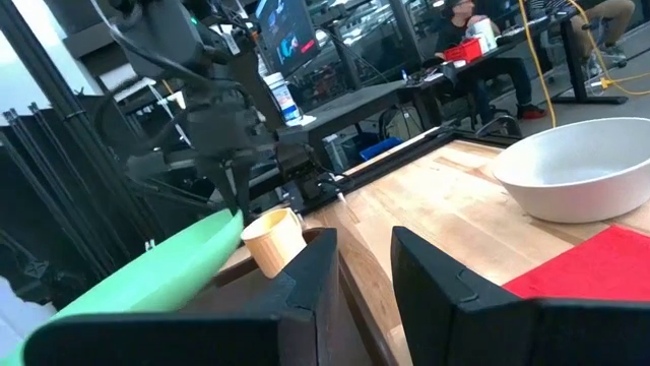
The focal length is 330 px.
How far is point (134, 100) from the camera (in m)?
3.389
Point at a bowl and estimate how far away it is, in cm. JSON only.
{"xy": [572, 172], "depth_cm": 44.5}
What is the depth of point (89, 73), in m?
3.320
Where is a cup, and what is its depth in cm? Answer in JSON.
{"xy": [271, 237], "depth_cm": 50.6}
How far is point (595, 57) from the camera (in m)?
3.135
